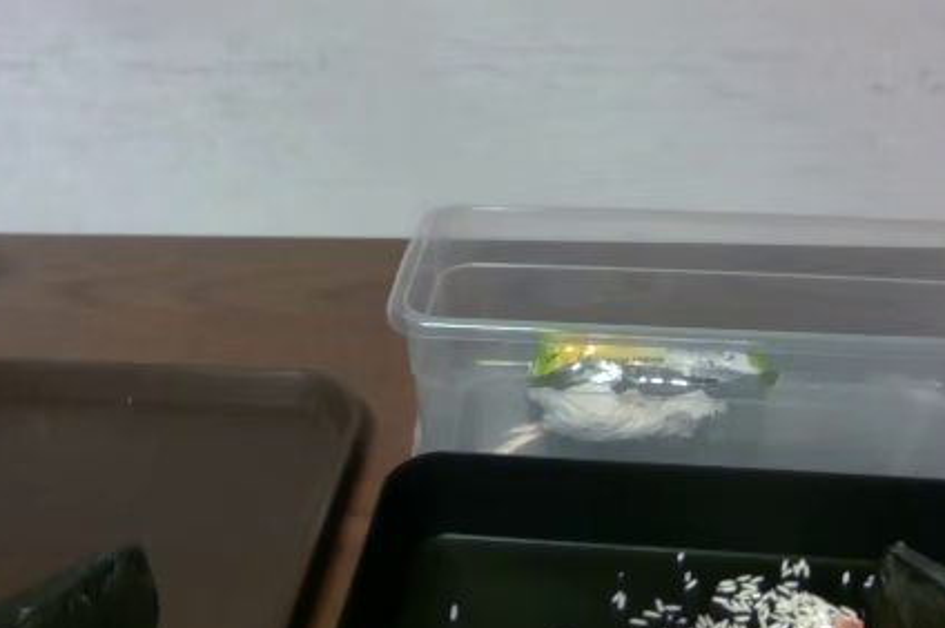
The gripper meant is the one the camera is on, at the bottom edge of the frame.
Operator: From the tips of the fingers, how far is it to the black tray seen at (511, 535)?
1: 24 cm 2: 15 cm
Robot: 1
